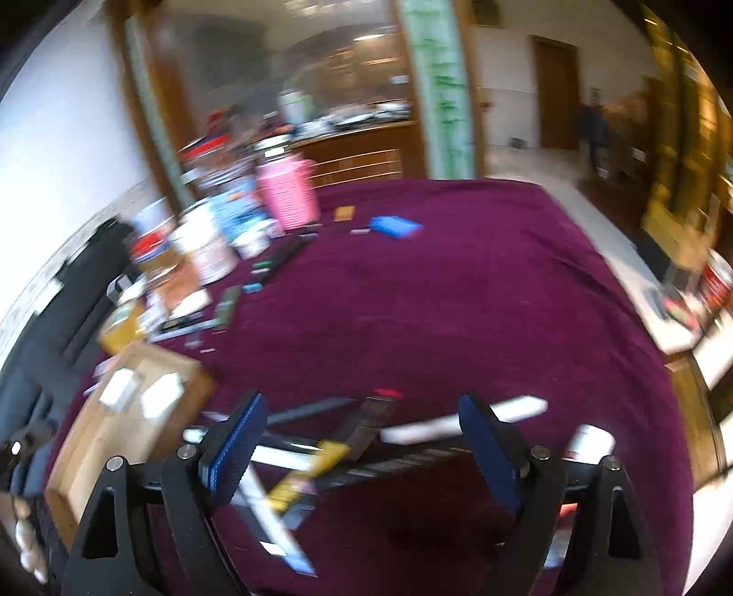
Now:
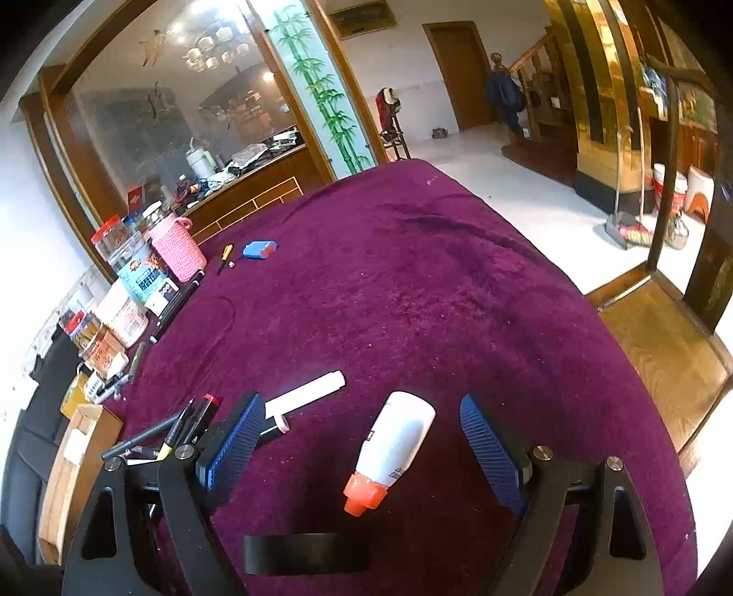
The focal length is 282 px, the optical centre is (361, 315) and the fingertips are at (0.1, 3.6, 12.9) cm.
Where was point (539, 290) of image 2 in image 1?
[654, 369]
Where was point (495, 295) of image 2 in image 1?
[629, 362]
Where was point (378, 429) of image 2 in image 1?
[585, 452]
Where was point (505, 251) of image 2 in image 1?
[634, 326]
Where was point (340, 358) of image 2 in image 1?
[523, 383]
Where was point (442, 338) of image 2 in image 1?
[598, 388]
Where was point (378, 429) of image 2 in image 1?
[585, 453]
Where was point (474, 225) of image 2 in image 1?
[614, 293]
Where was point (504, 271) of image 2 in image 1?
[635, 343]
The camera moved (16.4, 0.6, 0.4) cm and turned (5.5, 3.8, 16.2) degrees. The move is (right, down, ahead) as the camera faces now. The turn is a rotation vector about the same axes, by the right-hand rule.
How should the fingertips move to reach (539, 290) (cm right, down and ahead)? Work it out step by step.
Match in image 1: (654, 369)
Lens distortion: too large to triangulate
Depth ≈ 17.6 cm
Right of the camera ≈ 13.0 cm
Down from the camera ≈ -1.8 cm
Offset = (right, down, depth) - fingertips = (13.0, -1.8, 17.6) - (0.1, 3.6, 12.9) = (12.9, -5.4, 4.7) cm
Between the fingers? no
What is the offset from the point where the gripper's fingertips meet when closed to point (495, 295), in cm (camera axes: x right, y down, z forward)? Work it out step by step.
Match in image 1: (629, 362)
Lens distortion: too large to triangulate
Depth ≈ 19.5 cm
Right of the camera ≈ 10.1 cm
Down from the camera ≈ -1.5 cm
Offset = (right, down, depth) - fingertips = (10.1, -1.5, 19.5) - (0.1, 3.6, 12.9) = (10.0, -5.1, 6.6) cm
Between the fingers? no
